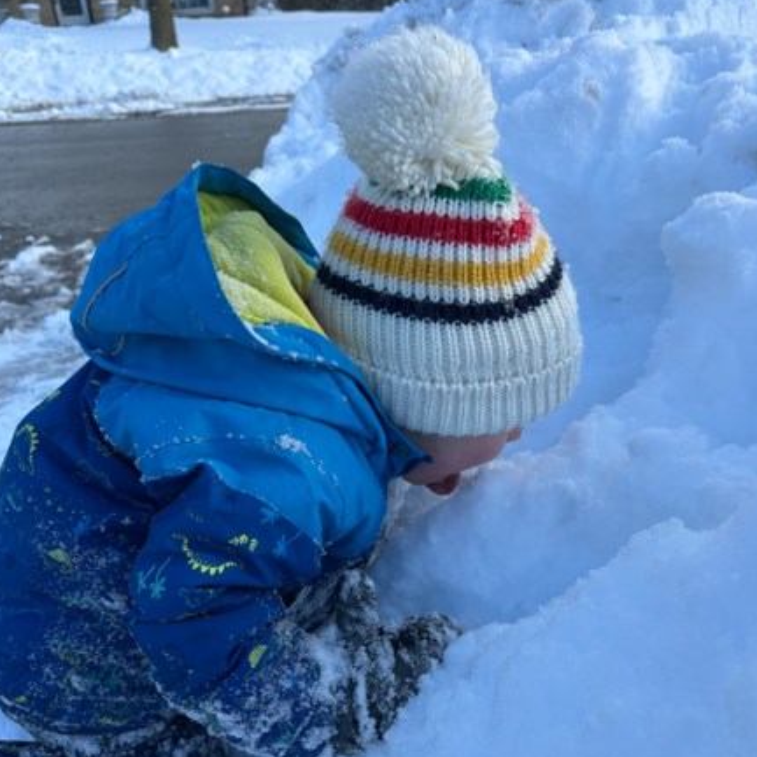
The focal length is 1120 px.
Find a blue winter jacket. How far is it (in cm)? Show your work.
Position in the image: (176, 502)
Opposite edges: (123, 728), (254, 186)
Apparent size = √((254 - 123)² + (728 - 186)²) = 558 px
Real size ≈ 39.0 cm
Depth = focal length · real size / apparent size = 1120 · 39.0 / 558 = 78.3 cm
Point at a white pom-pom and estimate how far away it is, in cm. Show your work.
Position in the image: (417, 113)
Opposite edges: (353, 58), (498, 177)
Apparent size = √((498 - 353)² + (177 - 58)²) = 188 px
Real size ≈ 13.1 cm
Depth = focal length · real size / apparent size = 1120 · 13.1 / 188 = 78.0 cm
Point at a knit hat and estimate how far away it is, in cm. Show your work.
Position in the image: (440, 249)
Opposite edges: (391, 35), (482, 435)
Apparent size = √((482 - 391)² + (435 - 35)²) = 410 px
Real size ≈ 29.4 cm
Depth = focal length · real size / apparent size = 1120 · 29.4 / 410 = 80.3 cm
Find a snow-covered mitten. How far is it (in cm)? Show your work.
Position in the image: (382, 661)
Opposite edges: (360, 750), (374, 582)
Apparent size = √((374 - 360)² + (750 - 582)²) = 169 px
Real size ≈ 12.4 cm
Depth = focal length · real size / apparent size = 1120 · 12.4 / 169 = 82.2 cm
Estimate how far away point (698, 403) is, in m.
0.997
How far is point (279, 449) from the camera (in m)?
0.750
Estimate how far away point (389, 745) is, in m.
0.800
